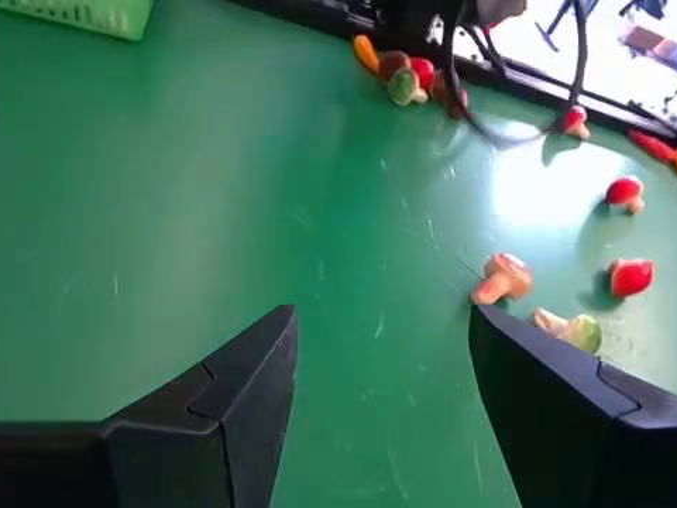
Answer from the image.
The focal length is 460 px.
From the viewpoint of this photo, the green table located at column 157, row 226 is 22.2 cm away.
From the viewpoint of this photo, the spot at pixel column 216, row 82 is 32.3 cm away.
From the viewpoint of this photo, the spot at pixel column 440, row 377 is 21.4 cm away.
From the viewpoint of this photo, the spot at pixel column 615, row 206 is 39.2 cm away.
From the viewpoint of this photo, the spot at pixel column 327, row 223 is 26.2 cm away.
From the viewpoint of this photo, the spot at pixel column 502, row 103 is 46.6 cm away.
